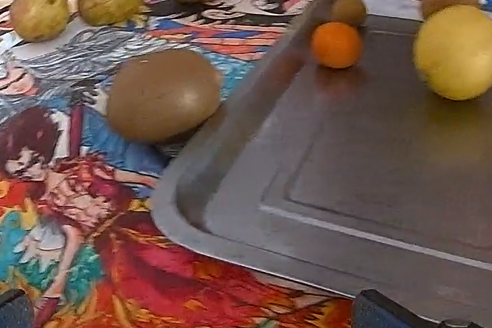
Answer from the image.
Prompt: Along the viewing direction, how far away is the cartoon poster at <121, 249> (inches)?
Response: About 8.9 inches.

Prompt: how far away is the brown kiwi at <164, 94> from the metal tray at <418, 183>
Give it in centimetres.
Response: About 13.6 centimetres.

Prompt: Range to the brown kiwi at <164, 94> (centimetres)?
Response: About 25.1 centimetres.

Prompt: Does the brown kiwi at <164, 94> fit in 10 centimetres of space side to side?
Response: Yep.

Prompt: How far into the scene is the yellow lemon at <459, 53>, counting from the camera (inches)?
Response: About 9.5 inches.

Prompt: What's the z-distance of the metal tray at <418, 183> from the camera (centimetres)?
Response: About 22.7 centimetres.

